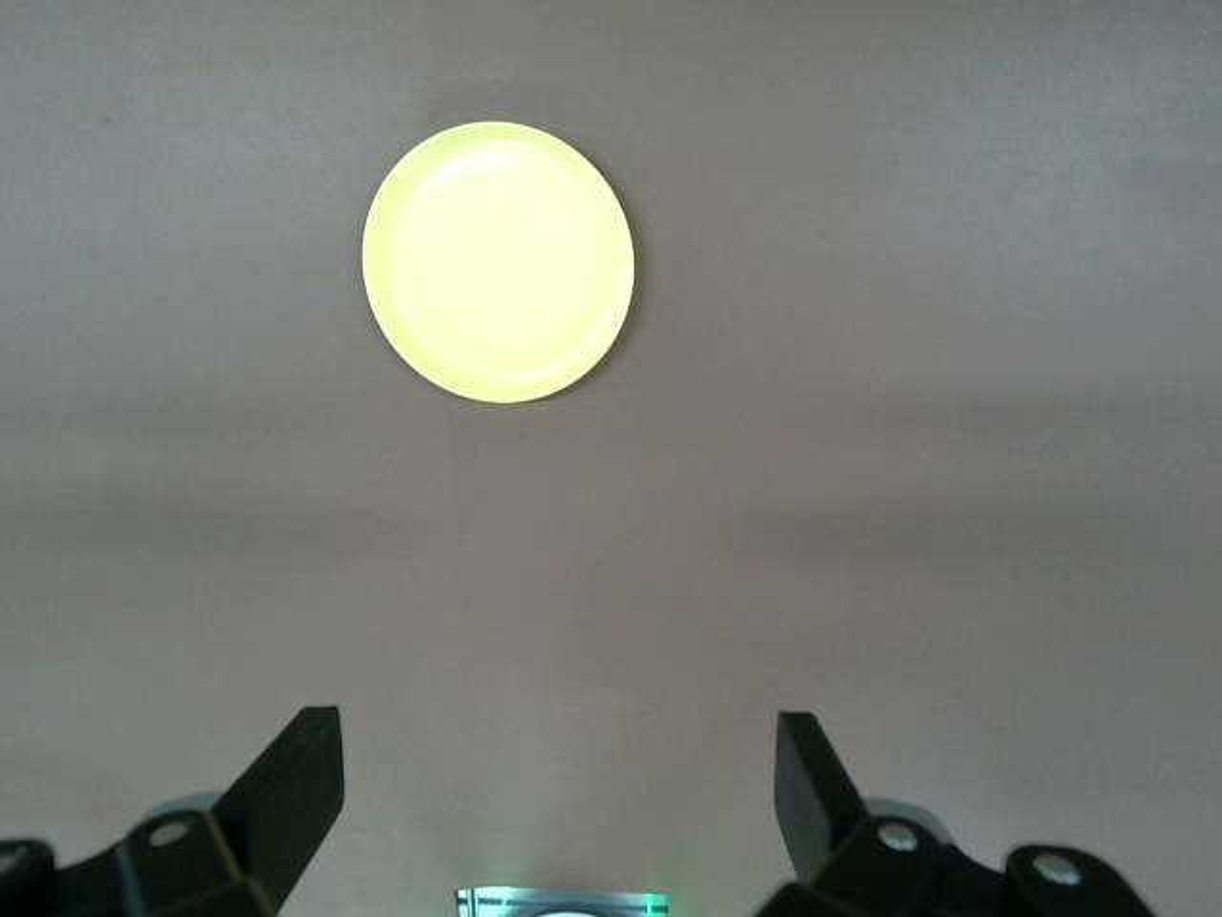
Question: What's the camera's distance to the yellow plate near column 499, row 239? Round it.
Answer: approximately 51 cm

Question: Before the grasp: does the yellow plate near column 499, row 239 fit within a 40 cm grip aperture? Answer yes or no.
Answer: yes

